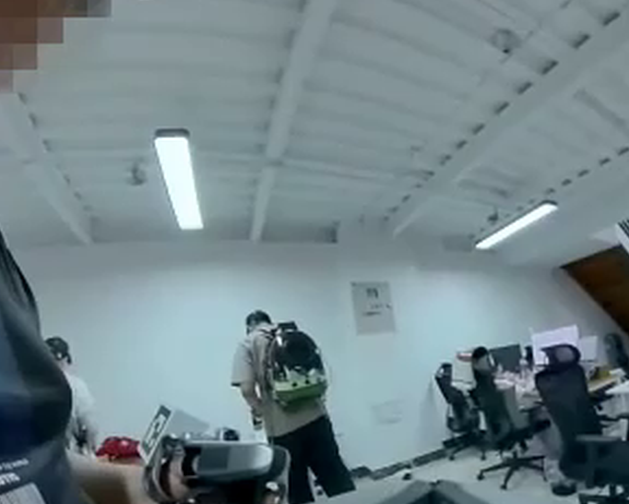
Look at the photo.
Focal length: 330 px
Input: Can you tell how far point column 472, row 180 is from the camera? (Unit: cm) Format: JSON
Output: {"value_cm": 321.2}
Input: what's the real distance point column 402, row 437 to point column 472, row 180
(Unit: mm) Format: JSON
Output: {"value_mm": 2936}
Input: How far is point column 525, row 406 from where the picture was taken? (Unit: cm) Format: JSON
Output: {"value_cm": 210.6}
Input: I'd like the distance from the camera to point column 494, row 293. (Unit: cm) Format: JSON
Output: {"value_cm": 422.7}
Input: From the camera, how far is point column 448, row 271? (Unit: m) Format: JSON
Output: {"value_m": 4.186}
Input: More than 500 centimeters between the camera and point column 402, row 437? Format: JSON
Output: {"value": false}
